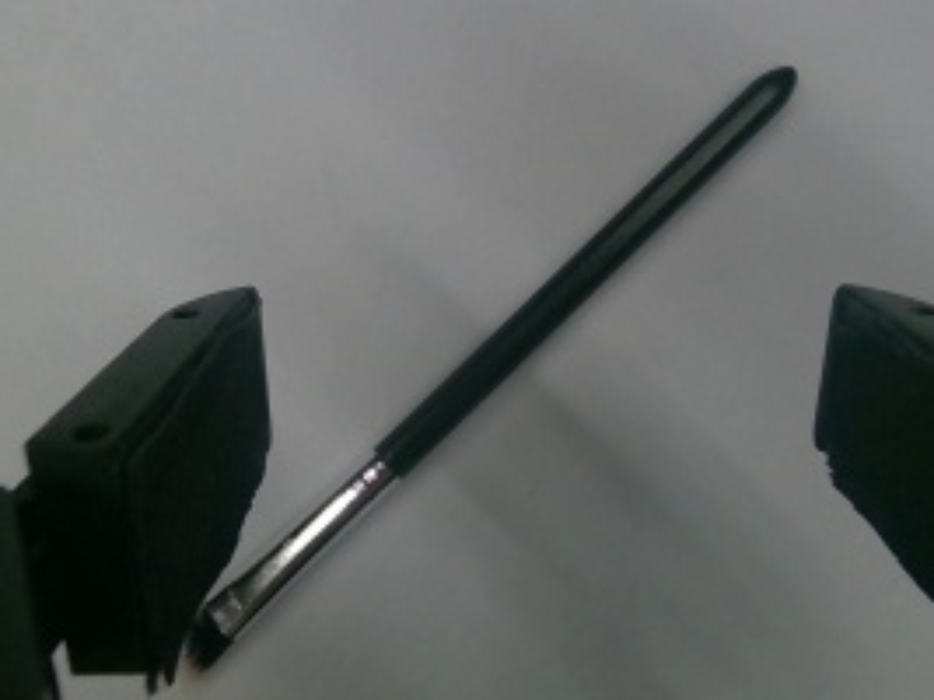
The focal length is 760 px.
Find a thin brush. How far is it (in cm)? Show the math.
Position in the image: (575, 281)
Edges: (191, 650), (790, 67)
Size in the image = √((790 − 191)² + (650 − 67)²) = 836 px
Actual size ≈ 15.3 cm
Depth = focal length × actual size ÷ size in the image = 760 × 15.3 ÷ 836 = 13.9 cm
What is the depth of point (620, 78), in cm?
14.5
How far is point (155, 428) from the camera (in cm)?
6.7
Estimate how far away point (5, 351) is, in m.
0.14
